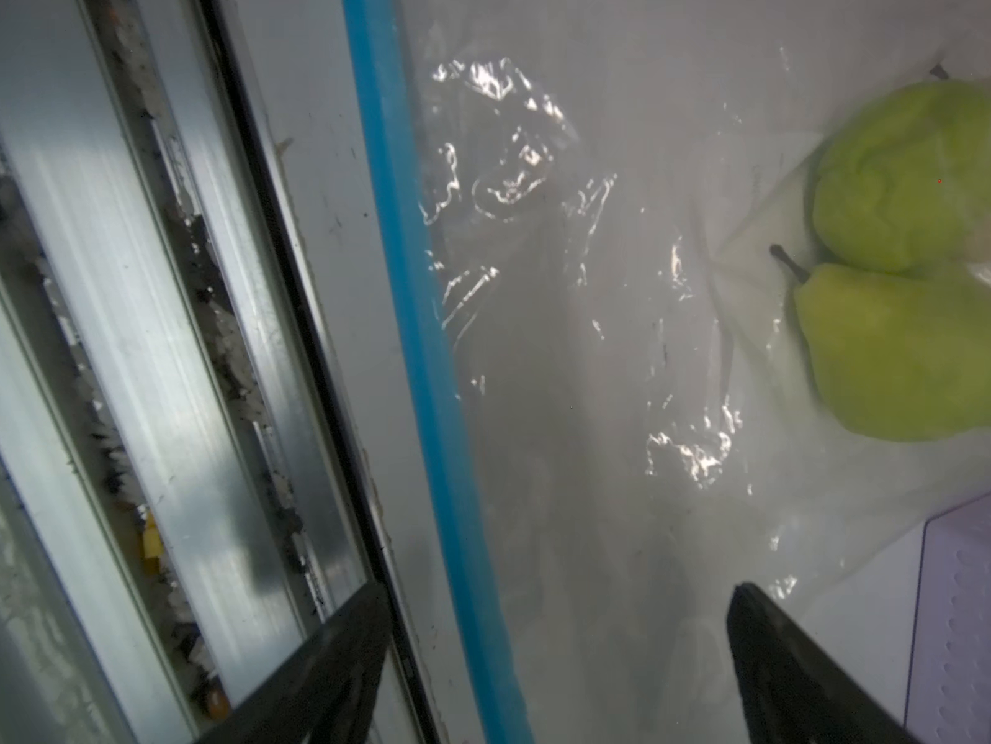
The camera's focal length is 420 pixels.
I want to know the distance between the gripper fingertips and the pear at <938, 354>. ~0.180 metres
